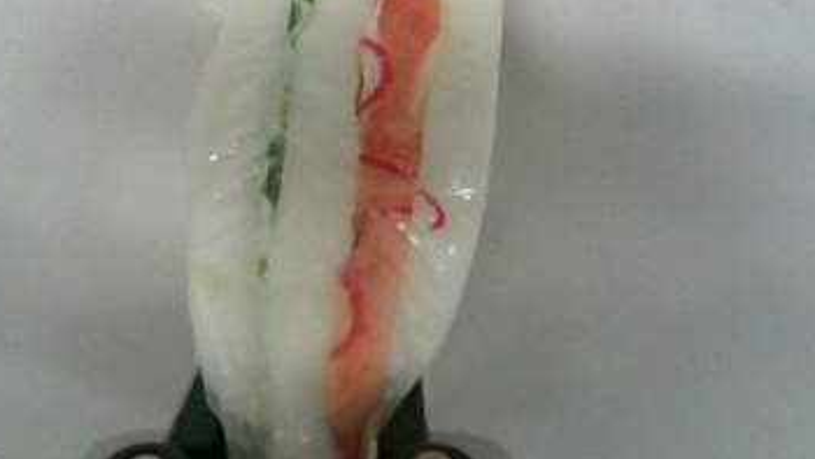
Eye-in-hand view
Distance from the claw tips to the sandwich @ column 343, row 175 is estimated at 5.0 cm.
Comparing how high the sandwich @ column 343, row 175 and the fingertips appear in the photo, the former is higher.
